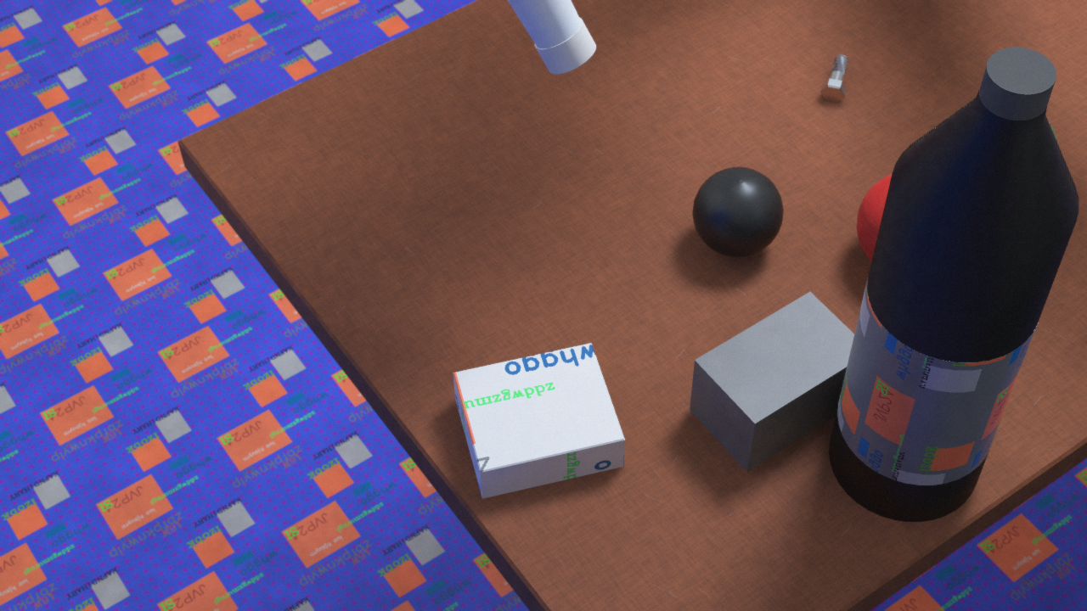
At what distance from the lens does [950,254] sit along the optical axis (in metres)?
0.73

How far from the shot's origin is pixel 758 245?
1000 mm

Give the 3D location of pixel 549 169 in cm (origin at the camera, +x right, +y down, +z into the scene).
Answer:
(0.4, -9.4, 108.1)

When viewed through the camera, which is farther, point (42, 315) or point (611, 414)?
point (42, 315)

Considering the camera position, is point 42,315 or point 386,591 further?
point 42,315

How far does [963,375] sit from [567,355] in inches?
9.82

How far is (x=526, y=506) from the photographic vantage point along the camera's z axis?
3.003 ft

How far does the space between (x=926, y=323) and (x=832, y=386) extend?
0.15m

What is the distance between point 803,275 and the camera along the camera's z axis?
1020mm

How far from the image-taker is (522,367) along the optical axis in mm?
940

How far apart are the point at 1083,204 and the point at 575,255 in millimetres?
343

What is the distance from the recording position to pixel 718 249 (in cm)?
100.8

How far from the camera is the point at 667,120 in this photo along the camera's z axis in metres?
1.11

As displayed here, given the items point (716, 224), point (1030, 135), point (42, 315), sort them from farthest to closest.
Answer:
point (42, 315) → point (716, 224) → point (1030, 135)

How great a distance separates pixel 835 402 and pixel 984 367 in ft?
0.52

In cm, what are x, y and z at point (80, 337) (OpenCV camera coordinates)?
(-57.5, 4.0, 195.7)

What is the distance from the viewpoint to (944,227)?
2.377ft
